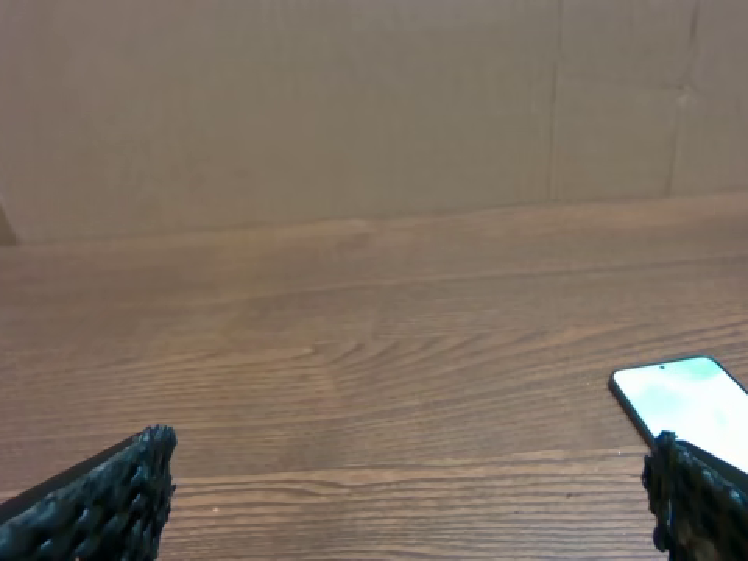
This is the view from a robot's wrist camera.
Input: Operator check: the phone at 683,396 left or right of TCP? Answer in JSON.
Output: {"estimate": "right"}
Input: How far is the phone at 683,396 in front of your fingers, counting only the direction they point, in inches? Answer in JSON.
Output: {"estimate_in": 7.3}
